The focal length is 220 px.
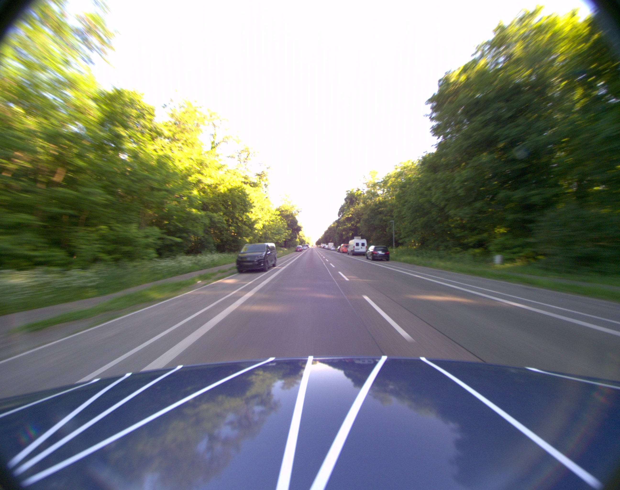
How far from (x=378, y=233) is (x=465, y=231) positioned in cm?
1955

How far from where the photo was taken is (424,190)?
23.3 meters

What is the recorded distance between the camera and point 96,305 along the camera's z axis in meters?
6.70

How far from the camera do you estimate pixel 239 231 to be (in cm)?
2813

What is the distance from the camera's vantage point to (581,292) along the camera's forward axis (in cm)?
716

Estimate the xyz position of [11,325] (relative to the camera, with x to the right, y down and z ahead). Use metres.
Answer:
(-7.76, 2.01, 5.64)

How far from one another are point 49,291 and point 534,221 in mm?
24929

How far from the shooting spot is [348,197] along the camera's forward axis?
70.1 metres

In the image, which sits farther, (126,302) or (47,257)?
(47,257)

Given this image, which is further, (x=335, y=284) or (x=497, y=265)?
(x=497, y=265)

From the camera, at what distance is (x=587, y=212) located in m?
9.72

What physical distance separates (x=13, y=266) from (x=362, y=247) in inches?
1213

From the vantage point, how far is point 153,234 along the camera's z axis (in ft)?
42.8

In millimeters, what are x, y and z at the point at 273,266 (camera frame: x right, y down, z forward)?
(-2957, 1499, 17062)

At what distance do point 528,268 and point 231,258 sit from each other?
24.9 meters

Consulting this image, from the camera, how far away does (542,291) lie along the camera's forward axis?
780cm

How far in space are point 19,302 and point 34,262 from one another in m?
3.33

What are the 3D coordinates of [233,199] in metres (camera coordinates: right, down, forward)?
(-9.17, -5.65, 25.60)

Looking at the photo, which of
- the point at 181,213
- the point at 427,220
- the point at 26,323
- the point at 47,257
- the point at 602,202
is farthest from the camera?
the point at 427,220

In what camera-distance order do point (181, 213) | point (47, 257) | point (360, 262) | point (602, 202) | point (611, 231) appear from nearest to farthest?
point (47, 257), point (611, 231), point (602, 202), point (181, 213), point (360, 262)

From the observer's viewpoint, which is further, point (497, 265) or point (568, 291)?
point (497, 265)

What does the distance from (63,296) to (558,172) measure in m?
23.4

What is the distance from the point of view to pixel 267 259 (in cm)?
1420
